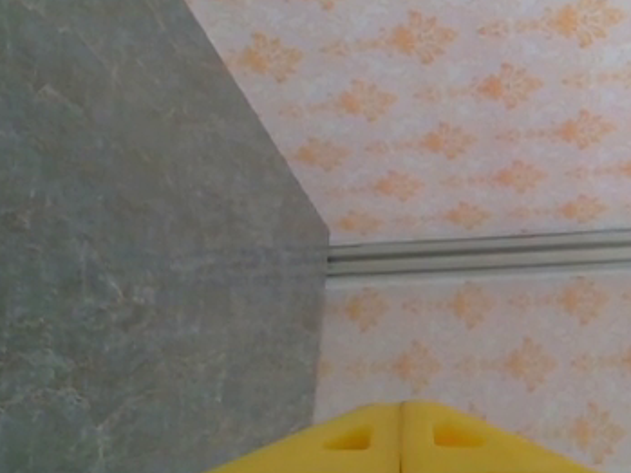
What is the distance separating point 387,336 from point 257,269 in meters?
0.253

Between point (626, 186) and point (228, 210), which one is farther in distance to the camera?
point (626, 186)

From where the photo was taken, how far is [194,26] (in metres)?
0.531

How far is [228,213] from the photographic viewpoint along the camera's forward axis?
22.58 inches

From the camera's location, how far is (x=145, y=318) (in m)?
0.452

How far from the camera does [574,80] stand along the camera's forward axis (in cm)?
56.0

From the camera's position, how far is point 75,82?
15.51 inches

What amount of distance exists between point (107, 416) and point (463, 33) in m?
0.359

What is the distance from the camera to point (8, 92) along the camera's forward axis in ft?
1.131

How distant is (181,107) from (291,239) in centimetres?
23.6

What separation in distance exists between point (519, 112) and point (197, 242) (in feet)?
0.976

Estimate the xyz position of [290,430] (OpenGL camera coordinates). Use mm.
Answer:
(-22, -179, -682)

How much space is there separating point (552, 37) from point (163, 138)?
0.296 m

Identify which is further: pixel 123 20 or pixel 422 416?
pixel 123 20

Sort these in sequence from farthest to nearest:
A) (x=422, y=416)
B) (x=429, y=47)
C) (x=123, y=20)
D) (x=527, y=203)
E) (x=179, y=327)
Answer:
(x=527, y=203)
(x=429, y=47)
(x=179, y=327)
(x=123, y=20)
(x=422, y=416)

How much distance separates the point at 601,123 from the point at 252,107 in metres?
0.311

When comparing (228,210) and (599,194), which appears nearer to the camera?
(228,210)

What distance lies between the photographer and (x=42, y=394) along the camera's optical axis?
0.364 meters

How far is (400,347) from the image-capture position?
0.813 m

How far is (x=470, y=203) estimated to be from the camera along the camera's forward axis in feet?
2.465

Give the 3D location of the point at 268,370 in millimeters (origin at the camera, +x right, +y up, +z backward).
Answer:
(-39, -116, -639)

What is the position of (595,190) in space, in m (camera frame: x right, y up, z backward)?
(0.288, 0.047, -0.704)

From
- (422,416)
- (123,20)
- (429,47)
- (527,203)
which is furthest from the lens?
(527,203)
